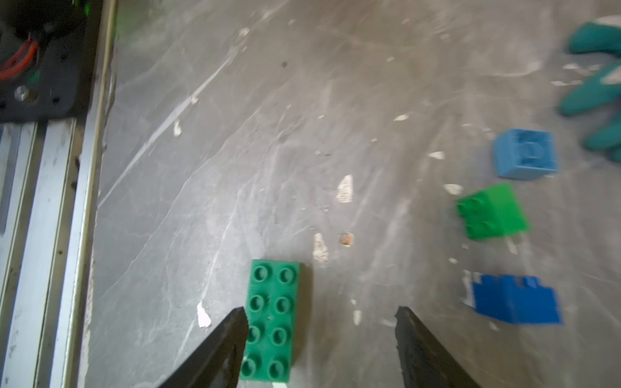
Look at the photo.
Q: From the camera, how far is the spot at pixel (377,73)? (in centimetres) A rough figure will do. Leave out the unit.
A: 20
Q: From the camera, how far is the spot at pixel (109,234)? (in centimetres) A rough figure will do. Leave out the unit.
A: 16
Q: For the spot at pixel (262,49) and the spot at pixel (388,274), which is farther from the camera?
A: spot at pixel (262,49)
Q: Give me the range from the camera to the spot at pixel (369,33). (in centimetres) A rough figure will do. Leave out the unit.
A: 21
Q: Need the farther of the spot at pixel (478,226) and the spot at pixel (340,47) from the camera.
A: spot at pixel (340,47)
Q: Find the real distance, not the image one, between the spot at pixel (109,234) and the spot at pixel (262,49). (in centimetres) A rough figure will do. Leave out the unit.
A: 19
